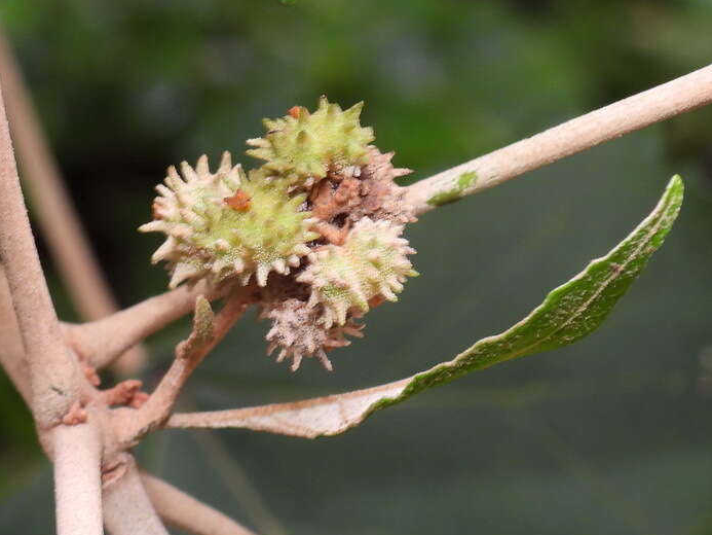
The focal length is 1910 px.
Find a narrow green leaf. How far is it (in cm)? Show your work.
Pixel: (492, 350)
Opposite edges: (170, 424), (678, 213)
Apparent span = sqrt((678 - 170)^2 + (424 - 213)^2) = 550 px
Real span ≈ 4.3 cm
Depth = focal length * real span / apparent span = 1910 * 4.3 / 550 = 14.9 cm
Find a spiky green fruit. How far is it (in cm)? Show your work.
Pixel: (226, 223)
Opposite edges: (152, 212), (315, 238)
Apparent span = sqrt((315 - 152)^2 + (238 - 212)^2) = 165 px
Real span ≈ 1.3 cm
Depth = focal length * real span / apparent span = 1910 * 1.3 / 165 = 15.0 cm
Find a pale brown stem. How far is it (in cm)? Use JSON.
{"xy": [613, 120], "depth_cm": 15.4}
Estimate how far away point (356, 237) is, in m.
0.154
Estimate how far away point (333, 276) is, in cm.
15.1
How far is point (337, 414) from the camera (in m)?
0.154
